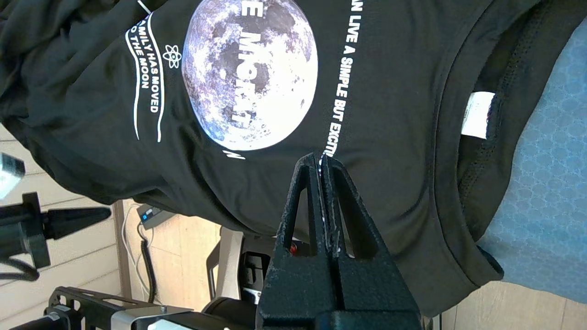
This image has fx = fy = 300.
> The spot at (257,43) closer than 10 cm to the lens?
no
> Could you work out the distance between the spot at (340,18) and the spot at (223,114)? Answer in cm. Use a full sentence.
The vector from the spot at (340,18) to the spot at (223,114) has a length of 13.2 cm.
> Is it the spot at (486,82) or the spot at (340,18) that's farther from the camera? Use a full sentence.
Seen from the camera, of the spot at (486,82) and the spot at (340,18) the further one is the spot at (340,18).
> Relative to the camera, is the spot at (435,227) nearer than the spot at (223,114)?
yes
> How far does the camera sit from the spot at (441,244)? Answer in cm. Use a full sentence.
From where the picture was taken, the spot at (441,244) is about 20.3 cm away.
> How much is the distance from the spot at (512,98) to the spot at (257,43)? Answer in cm. Use a full sentence.
The estimated distance from the spot at (257,43) to the spot at (512,98) is 18.6 cm.
> What's the distance from my viewpoint to the spot at (512,98)? Answer in cm. Use a full sentence.
The camera is separated from the spot at (512,98) by 16.9 cm.
